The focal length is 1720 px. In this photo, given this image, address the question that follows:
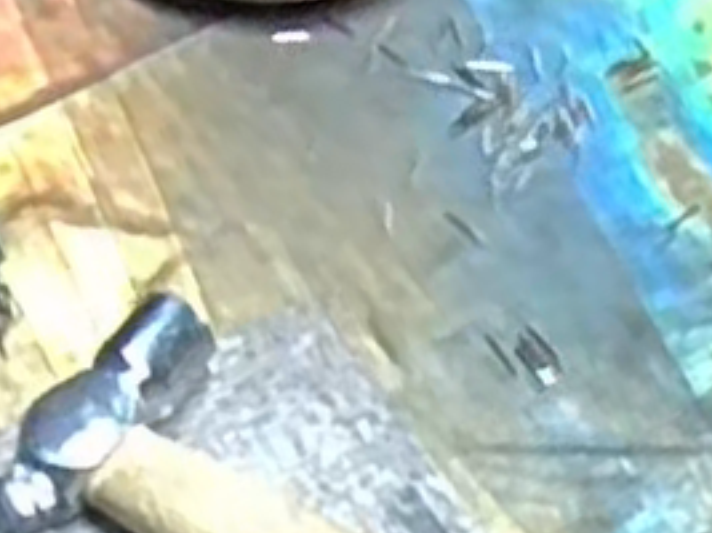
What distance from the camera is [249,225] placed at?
1.538ft

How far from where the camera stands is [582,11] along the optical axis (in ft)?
1.744

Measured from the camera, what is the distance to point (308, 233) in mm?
469

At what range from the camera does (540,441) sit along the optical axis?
423mm

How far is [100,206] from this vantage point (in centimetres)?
46.7

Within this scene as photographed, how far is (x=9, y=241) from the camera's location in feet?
1.506

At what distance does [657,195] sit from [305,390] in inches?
6.42

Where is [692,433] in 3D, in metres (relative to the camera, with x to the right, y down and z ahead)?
(0.083, 0.041, 0.426)

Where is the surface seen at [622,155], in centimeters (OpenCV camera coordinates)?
(7.6, -3.1, 49.1)

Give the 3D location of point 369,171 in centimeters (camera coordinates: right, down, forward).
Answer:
(0.4, -2.7, 48.6)

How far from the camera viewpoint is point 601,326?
44.9cm

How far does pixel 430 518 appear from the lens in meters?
0.336

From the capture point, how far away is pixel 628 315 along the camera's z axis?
45.1 centimetres
